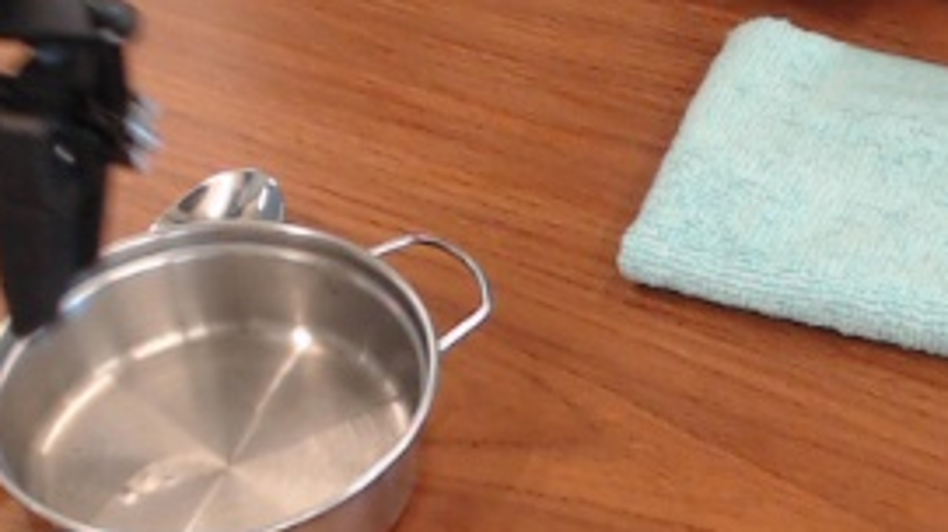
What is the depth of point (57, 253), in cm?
39.0
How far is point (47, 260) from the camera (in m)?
0.390
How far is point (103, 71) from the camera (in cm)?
37.4
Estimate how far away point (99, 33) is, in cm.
36.5
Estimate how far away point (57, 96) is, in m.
0.374
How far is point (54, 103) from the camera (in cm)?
37.2
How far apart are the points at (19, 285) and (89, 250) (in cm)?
2.3
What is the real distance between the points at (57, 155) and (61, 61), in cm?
1.7
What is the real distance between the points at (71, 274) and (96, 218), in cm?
1.2
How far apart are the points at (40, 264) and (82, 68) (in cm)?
3.8
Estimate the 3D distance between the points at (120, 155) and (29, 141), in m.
0.017
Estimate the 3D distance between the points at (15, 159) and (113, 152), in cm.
1.7
